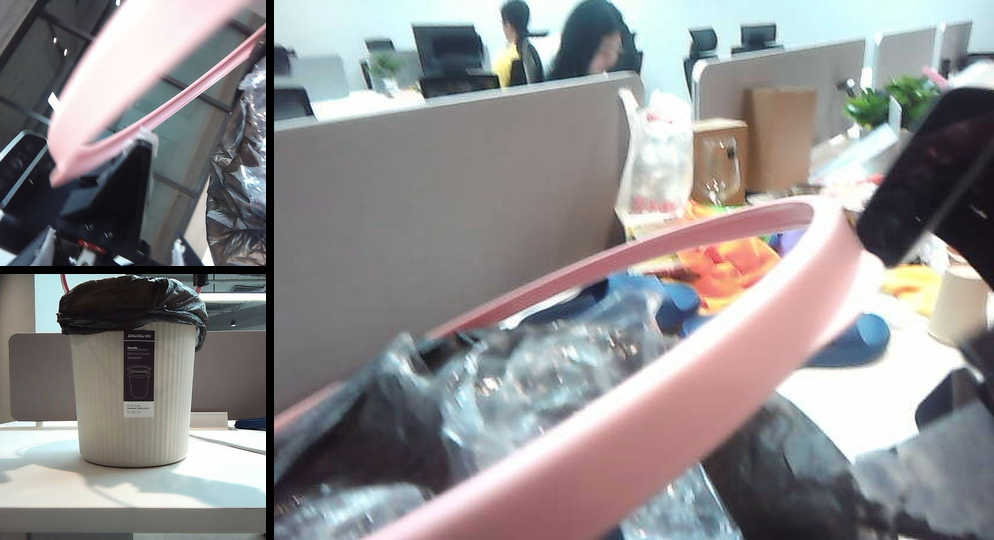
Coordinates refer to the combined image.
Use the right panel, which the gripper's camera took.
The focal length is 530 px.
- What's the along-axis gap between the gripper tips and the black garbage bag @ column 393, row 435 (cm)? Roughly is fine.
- 9 centimeters.
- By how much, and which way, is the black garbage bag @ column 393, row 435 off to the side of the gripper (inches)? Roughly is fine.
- Left by 3 inches.
